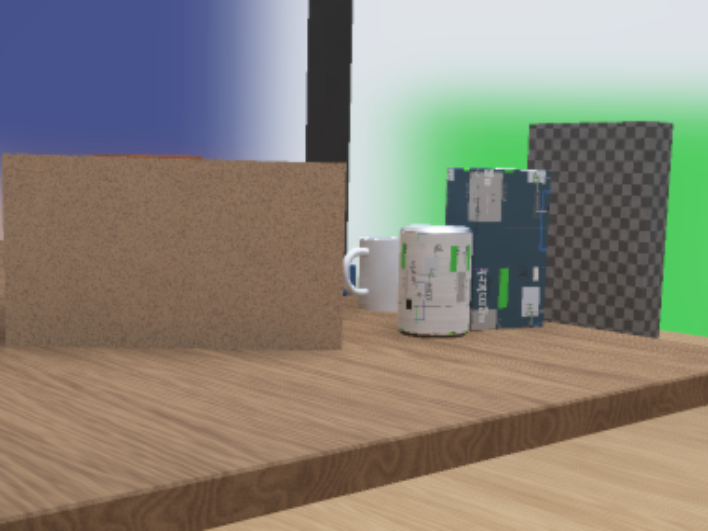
- point-to-point distance the box at (503, 243)–the spot at pixel (241, 332) (centimeters): 31.6
- range to the mug at (375, 272) (centimeters): 122.3
- farther item, the spot at pixel (554, 498) vs the can at (435, 282): spot at pixel (554, 498)
